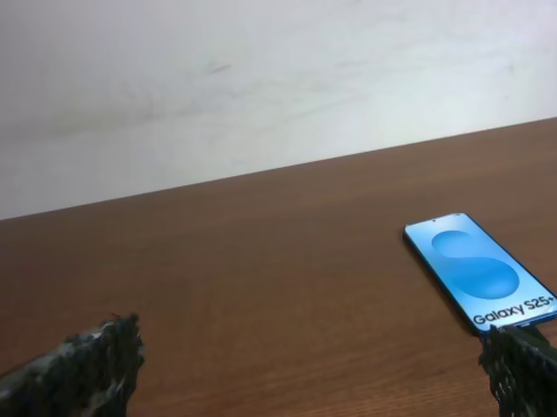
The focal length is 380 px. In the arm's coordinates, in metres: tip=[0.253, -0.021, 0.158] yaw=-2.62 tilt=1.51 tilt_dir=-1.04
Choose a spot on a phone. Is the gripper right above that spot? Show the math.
Phone: pixel (500, 295)
Spot straight below the gripper: below the picture
Gap right in the picture ≈ 0.129 m
Gap up in the picture ≈ 0.170 m
Picture right, in the arm's axes = (cos(yaw), sin(yaw)) = (cos(-2.62), sin(-2.62)) = (-0.867, -0.498)
Picture up, in the arm's axes = (-sin(yaw), cos(yaw)) = (0.498, -0.867)
Move = gap right × picture right + gap up × picture up = 0.129 × (-0.867, -0.498) + 0.170 × (0.498, -0.867) = (-0.027, -0.212) m
Goal = tip + move = (0.253, -0.021) + (-0.027, -0.212) = (0.226, -0.233) m
Distance to move = √((-0.027)² + (-0.212)²) = 0.214 m
Lined up (within 0.02 m)? 0.214 ≥ 0.02, so no
